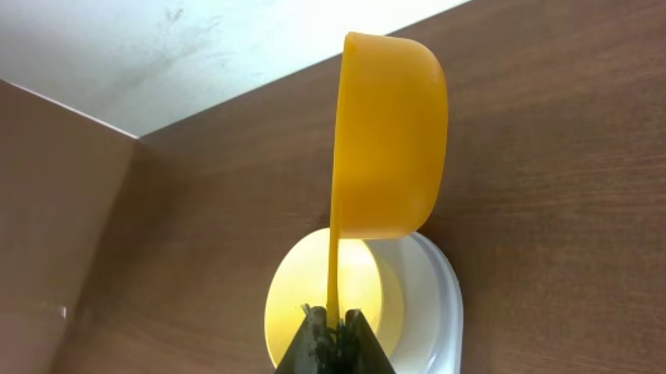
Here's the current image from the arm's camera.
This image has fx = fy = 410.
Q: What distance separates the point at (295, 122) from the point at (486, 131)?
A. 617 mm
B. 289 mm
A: B. 289 mm
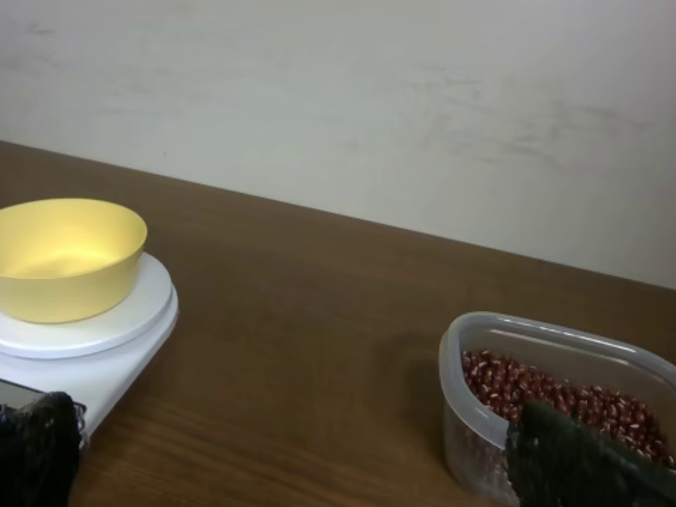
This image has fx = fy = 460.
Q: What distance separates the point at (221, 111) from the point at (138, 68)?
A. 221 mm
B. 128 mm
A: B. 128 mm
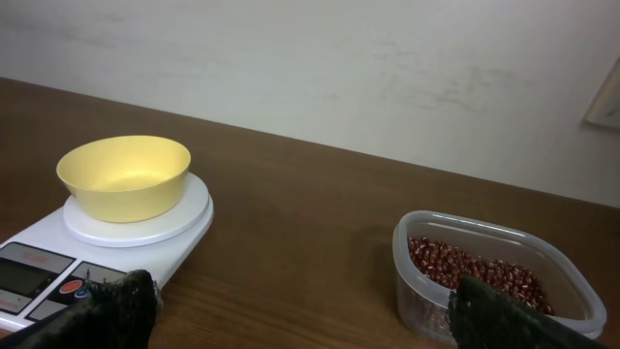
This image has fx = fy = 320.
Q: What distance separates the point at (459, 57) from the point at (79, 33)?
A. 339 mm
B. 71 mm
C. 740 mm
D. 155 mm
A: C. 740 mm
